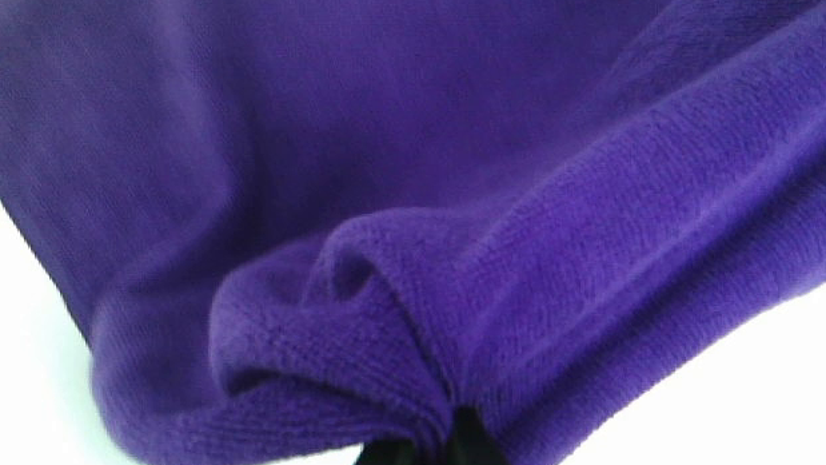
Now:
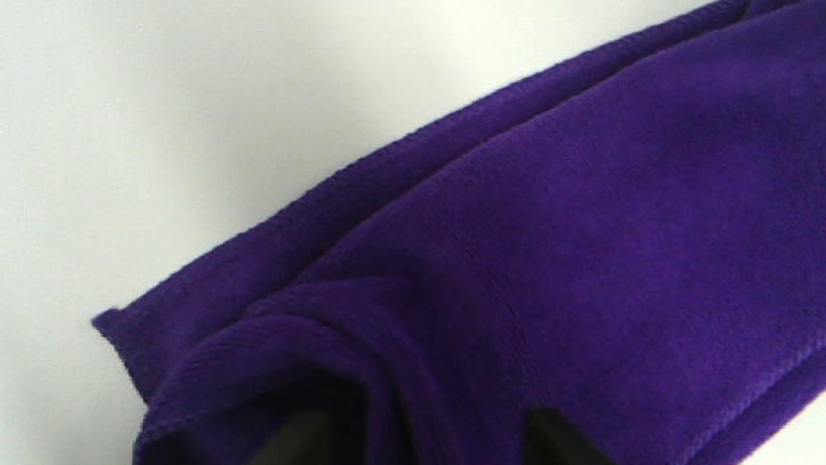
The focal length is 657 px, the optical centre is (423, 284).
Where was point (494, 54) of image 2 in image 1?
out of view
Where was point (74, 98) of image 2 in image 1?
out of view
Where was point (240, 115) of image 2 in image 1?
out of view
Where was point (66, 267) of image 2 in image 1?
out of view
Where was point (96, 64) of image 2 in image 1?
out of view
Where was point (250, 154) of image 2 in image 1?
out of view
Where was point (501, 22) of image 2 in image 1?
out of view
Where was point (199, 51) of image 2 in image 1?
out of view
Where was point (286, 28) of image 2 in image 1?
out of view
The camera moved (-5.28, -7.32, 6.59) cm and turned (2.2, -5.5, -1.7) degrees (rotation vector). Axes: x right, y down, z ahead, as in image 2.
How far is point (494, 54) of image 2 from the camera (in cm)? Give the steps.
In image 1: out of view, so can't triangulate
Depth ≈ 19.2 cm
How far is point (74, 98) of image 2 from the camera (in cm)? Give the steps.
In image 1: out of view, so can't triangulate
Depth ≈ 17.7 cm
